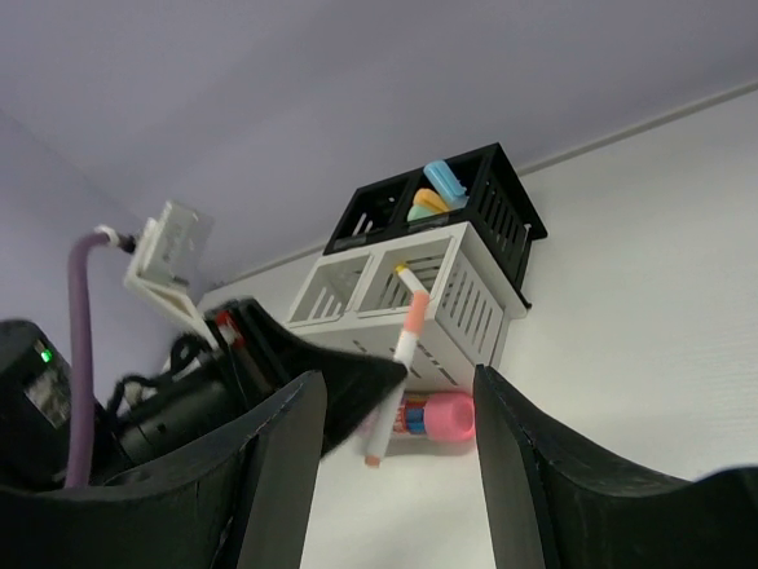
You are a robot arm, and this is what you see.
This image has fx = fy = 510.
Could you tell me how far to the left or right the pink cylinder seen at (443, 415) is from the fingers? Give it in inches.
Answer:
right: 1.1 in
Say whether the organiser seen at (440, 311) is less than 3.9 in from the pincer tips. (Y/N)
Answer:
N
how far do I still have to push forward to be even with the pink cylinder seen at (443, 415)
Give it in inches.
Answer:
5.2 in
